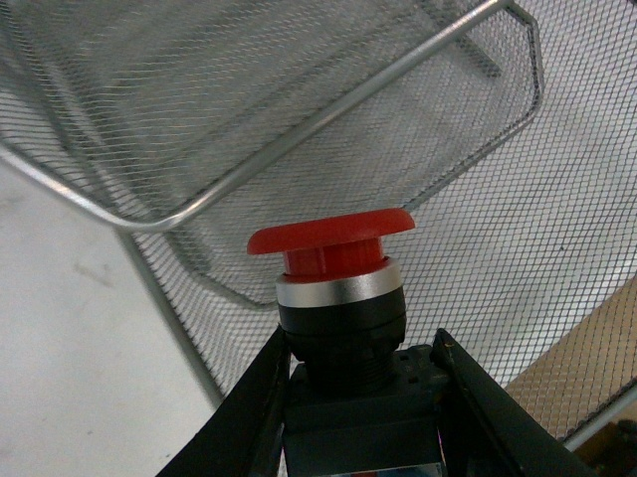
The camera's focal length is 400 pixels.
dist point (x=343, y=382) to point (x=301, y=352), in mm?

Approximately 11mm.

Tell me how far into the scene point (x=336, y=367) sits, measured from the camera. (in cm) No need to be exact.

Approximately 8cm.

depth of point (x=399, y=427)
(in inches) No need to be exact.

Approximately 3in.

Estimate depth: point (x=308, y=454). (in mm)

Approximately 78mm.

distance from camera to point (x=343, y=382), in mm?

Approximately 80mm.

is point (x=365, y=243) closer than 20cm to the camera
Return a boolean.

True

